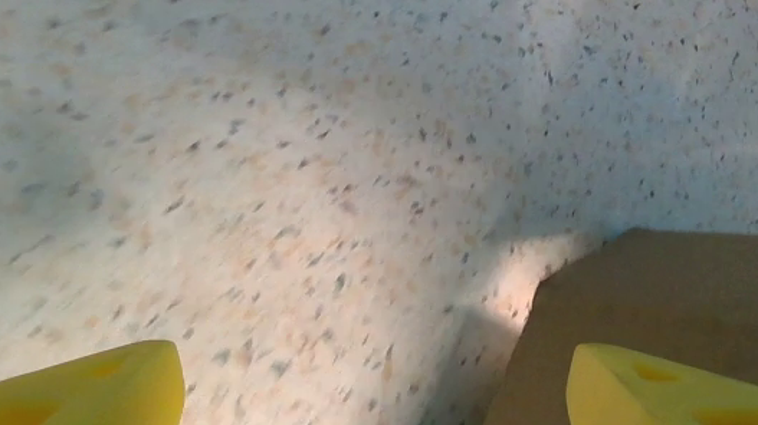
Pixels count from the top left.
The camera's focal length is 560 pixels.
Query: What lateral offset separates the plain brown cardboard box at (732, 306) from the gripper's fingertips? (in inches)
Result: right 3.2
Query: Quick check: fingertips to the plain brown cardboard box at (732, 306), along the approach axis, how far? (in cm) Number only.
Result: 3.3
